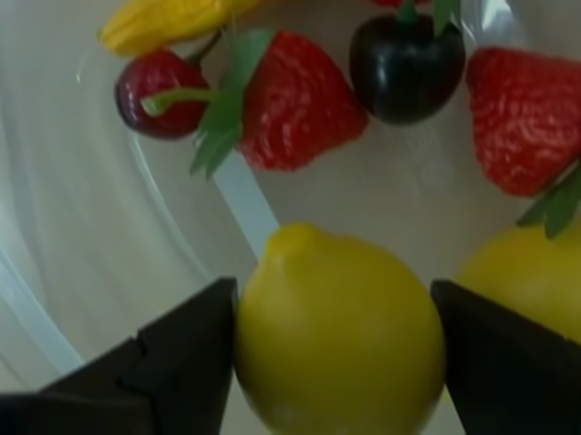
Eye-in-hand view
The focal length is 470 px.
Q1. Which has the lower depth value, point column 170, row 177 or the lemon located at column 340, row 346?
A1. the lemon located at column 340, row 346

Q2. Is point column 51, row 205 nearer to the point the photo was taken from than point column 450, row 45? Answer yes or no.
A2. no

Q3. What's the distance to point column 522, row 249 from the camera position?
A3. approx. 4.4 inches

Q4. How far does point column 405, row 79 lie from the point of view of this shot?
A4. approx. 4.1 inches

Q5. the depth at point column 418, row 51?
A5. approx. 4.0 inches

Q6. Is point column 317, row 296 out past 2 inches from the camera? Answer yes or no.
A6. yes

